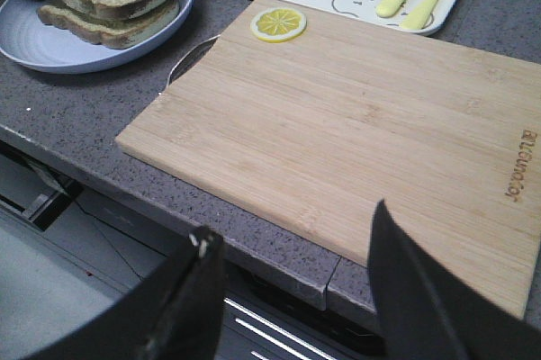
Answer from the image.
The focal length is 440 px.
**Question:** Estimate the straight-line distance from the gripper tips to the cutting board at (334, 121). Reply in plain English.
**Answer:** The distance separating the cutting board at (334, 121) from the fingertips is 265 millimetres.

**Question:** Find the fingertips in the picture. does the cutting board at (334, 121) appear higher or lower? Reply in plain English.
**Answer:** The cutting board at (334, 121) is higher in the picture.

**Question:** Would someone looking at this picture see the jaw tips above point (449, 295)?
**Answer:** Yes.

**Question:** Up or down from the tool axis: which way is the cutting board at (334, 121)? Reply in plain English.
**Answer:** In the gripper's own frame, the vertical direction toward the cutting board at (334, 121) is down.

